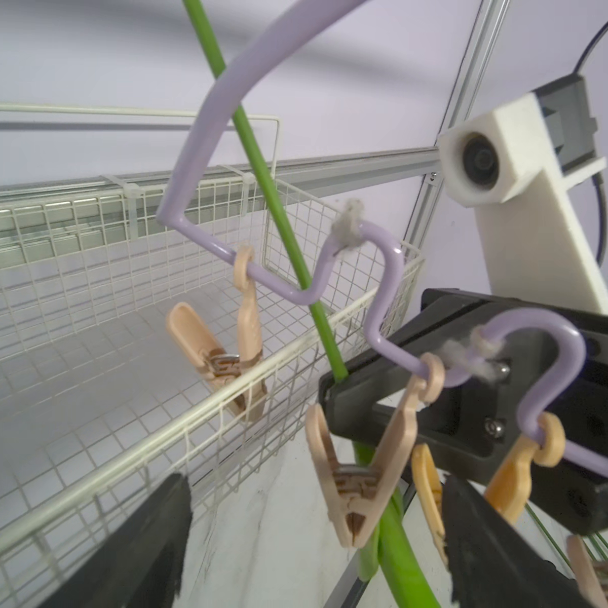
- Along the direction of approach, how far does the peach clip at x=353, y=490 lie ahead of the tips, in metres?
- 0.014 metres.
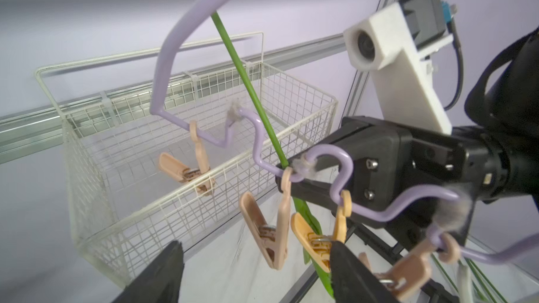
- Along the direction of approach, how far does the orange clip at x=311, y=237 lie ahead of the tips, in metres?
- 0.034 metres.
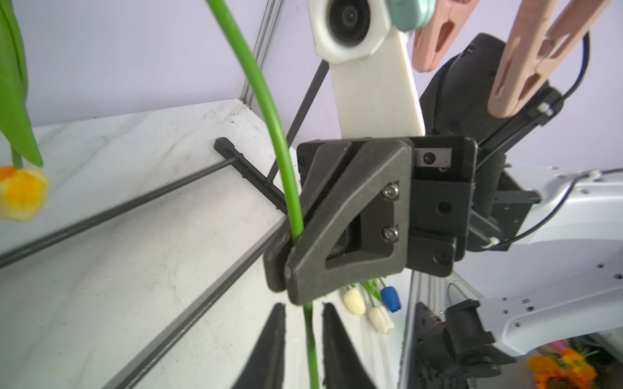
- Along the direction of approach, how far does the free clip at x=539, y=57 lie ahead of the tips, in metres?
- 0.070 metres.
